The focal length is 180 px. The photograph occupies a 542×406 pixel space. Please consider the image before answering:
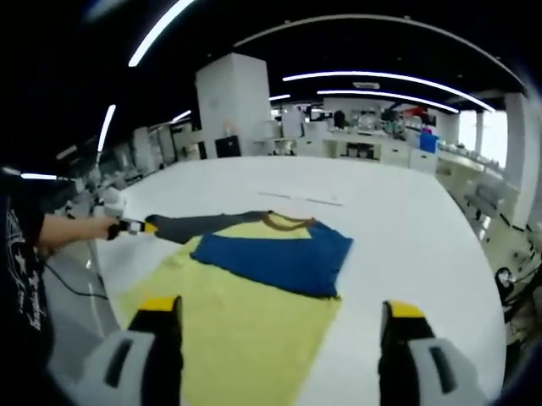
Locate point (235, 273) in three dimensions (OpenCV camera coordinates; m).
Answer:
(-0.079, 0.100, 0.303)

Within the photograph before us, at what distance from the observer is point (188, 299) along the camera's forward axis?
0.253 metres

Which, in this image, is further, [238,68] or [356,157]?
[356,157]

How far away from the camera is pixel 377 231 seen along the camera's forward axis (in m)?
0.369

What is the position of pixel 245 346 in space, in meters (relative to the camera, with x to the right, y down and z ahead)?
(-0.044, 0.167, 0.185)

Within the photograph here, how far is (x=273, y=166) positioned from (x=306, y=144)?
1.598 metres

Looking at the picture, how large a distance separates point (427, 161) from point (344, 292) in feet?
7.762

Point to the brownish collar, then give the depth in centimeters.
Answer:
[284, 222], 43.3 centimeters

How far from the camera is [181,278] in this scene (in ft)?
0.967

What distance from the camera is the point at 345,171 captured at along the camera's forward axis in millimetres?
790

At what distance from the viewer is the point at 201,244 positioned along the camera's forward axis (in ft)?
1.249

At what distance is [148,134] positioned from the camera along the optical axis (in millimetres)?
4146

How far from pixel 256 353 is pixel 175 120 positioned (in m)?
6.713

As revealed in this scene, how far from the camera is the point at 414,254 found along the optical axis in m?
0.284

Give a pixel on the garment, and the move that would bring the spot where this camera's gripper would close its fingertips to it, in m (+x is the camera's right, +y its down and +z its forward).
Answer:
(246,313), offset (-0.060, 0.084, 0.104)

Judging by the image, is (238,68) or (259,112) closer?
(238,68)

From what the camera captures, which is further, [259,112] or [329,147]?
[259,112]

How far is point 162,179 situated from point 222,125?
6.634ft

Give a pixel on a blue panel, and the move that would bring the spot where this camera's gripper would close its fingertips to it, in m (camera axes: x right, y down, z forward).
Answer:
(276,262), offset (-0.016, 0.026, 0.191)

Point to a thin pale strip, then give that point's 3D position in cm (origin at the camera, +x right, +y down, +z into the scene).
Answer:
(301, 197), at (7.0, -6.7, 56.3)

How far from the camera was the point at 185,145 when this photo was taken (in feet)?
17.015
